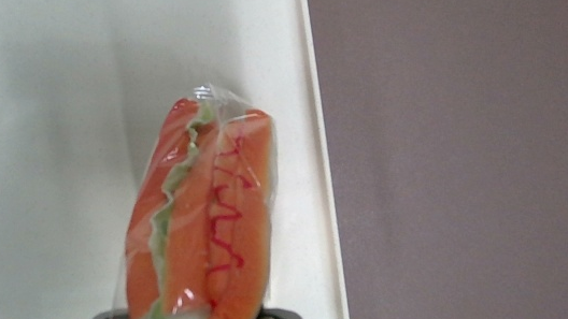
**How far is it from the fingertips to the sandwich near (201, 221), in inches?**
Roughly 1.4 in.

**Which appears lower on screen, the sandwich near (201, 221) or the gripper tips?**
The gripper tips.

